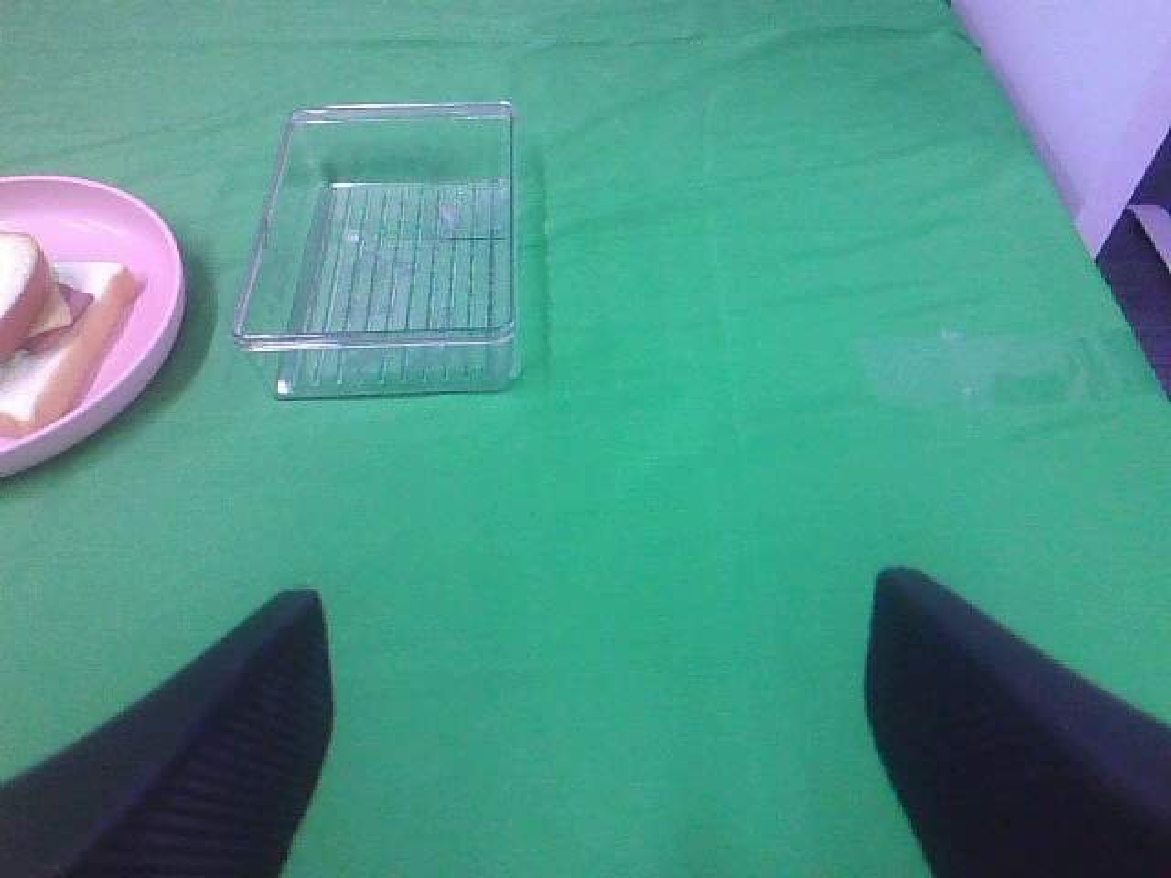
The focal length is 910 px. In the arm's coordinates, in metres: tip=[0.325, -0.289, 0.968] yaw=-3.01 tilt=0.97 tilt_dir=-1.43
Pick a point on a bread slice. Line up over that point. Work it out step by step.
Bread slice: pixel (26, 278)
Where the gripper would land: below the image
Error right in the image ≈ -0.261 m
Error up in the image ≈ 0.259 m
Image right, in the arm's axes = (cos(yaw), sin(yaw)) = (cos(-3.01), sin(-3.01)) = (-0.991, -0.131)
Image up, in the arm's axes = (-sin(yaw), cos(yaw)) = (0.131, -0.991)
Move = error right * image right + error up * image up = -0.261 * (-0.991, -0.131) + 0.259 * (0.131, -0.991) = (0.293, -0.222) m
Goal = tip + move = (0.325, -0.289) + (0.293, -0.222) = (0.618, -0.511) m
Length of the move = sqrt(0.293^2 + (-0.222)^2) = 0.368 m
Already lined up (within 0.02 m)? 0.368 >= 0.02, so no
